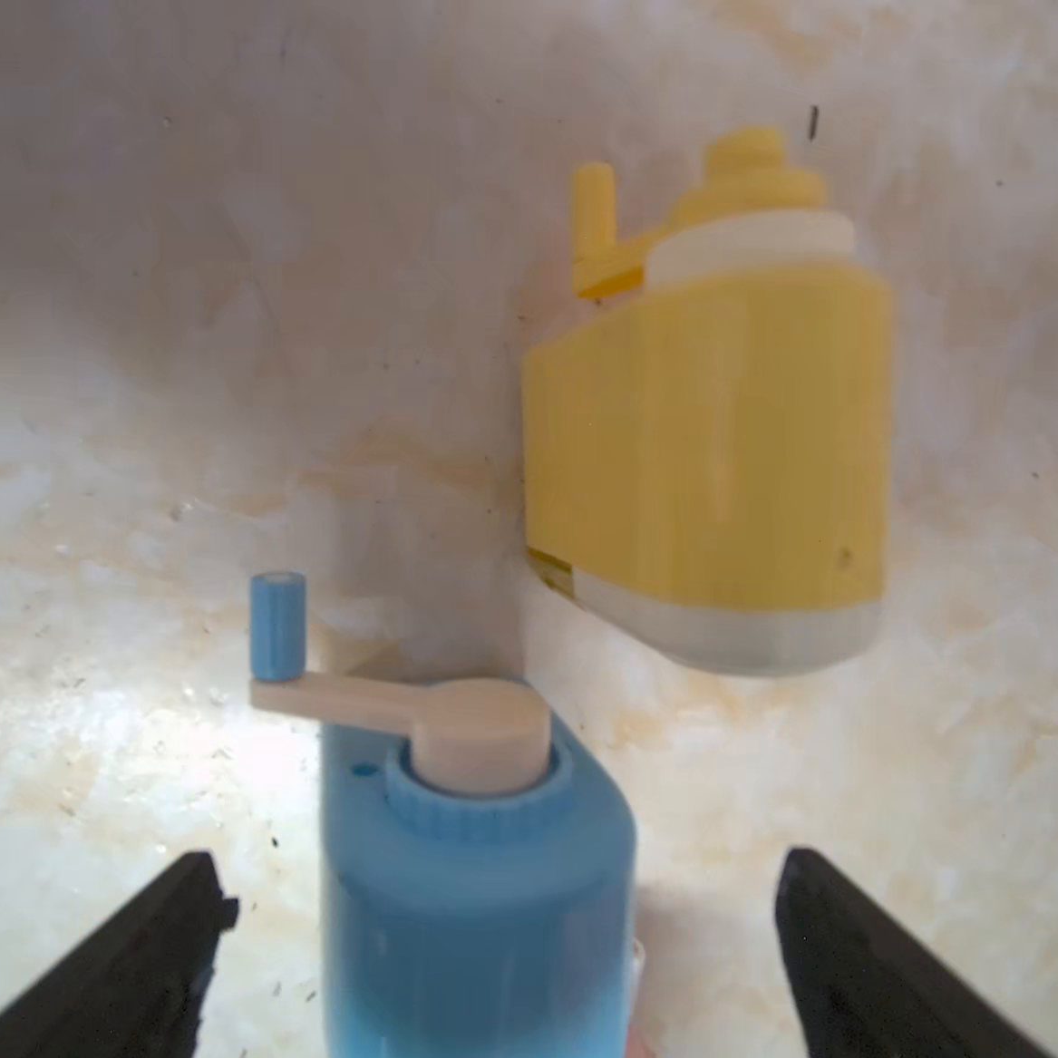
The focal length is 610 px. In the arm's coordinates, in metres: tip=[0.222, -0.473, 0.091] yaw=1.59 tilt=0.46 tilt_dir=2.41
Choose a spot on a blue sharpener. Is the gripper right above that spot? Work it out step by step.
Blue sharpener: at (477, 905)
Going straight down, the gripper lands at: (495, 883)
Error right in the picture: about -0.004 m
Error up in the picture: about 0.001 m
Picture right, in the arm's axes = (cos(yaw), sin(yaw)) = (cos(1.59), sin(1.59)) = (-0.019, 1.000)
Picture up, in the arm's axes = (-sin(yaw), cos(yaw)) = (-1.000, -0.019)
Move = error right * picture right + error up * picture up = -0.004 * (-0.019, 1.000) + 0.001 * (-1.000, -0.019) = (-0.001, -0.004) m
Goal = tip + move = (0.222, -0.473) + (-0.001, -0.004) = (0.221, -0.477) m
Distance to move = sqrt((-0.001)^2 + (-0.004)^2) = 0.004 m
Lined up (within 0.02 m)? 0.004 < 0.02, so yes
